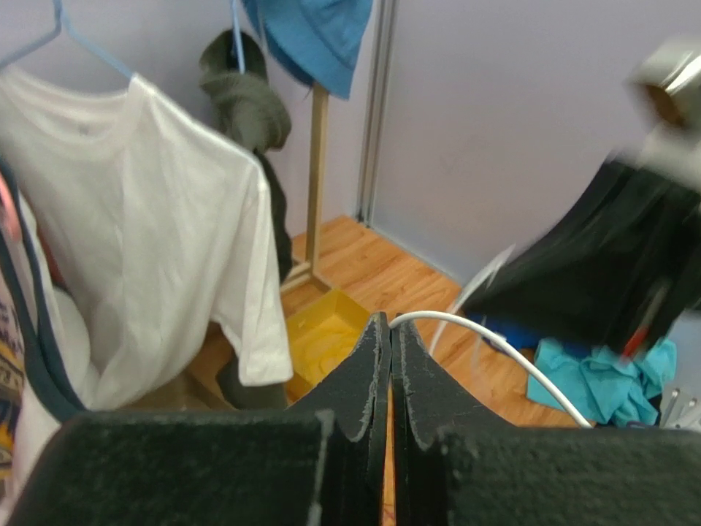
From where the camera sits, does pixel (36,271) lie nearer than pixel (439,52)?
Yes

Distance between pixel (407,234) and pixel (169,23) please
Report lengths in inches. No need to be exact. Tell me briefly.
From pixel (407,234) to pixel (169,23) it is 26 inches.

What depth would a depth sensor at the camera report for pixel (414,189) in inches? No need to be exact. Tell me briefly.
The picture puts pixel (414,189) at a depth of 42 inches.

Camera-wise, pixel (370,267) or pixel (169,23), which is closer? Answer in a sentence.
When pixel (370,267) and pixel (169,23) are compared by distance to the camera, the closer is pixel (169,23).

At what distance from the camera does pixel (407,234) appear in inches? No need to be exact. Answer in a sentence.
From where the picture was taken, pixel (407,234) is about 45 inches away.

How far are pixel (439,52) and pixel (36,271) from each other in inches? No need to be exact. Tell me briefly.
Between pixel (439,52) and pixel (36,271), the distance is 30 inches.

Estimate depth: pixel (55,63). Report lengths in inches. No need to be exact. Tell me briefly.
The camera's distance to pixel (55,63) comes out to 24 inches.

